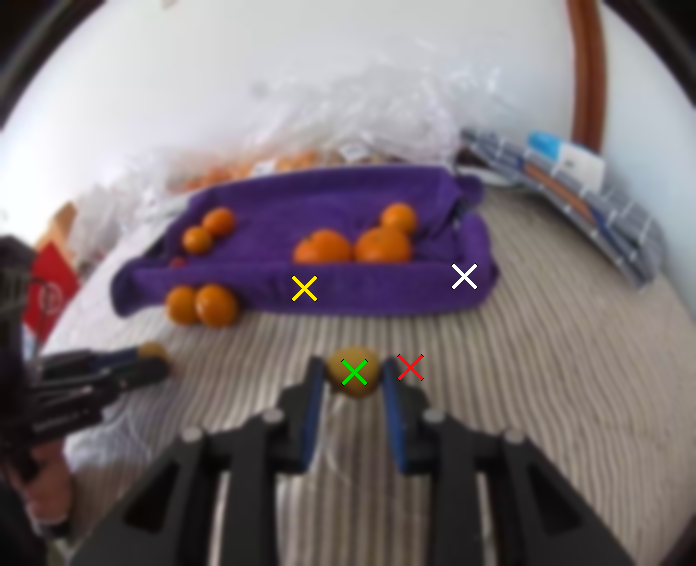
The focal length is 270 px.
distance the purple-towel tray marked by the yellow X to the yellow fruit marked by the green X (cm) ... 8.0
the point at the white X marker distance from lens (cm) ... 15.2
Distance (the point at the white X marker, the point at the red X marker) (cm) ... 6.3
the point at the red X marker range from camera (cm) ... 14.9
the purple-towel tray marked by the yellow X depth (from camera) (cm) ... 17.4
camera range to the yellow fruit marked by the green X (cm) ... 11.1
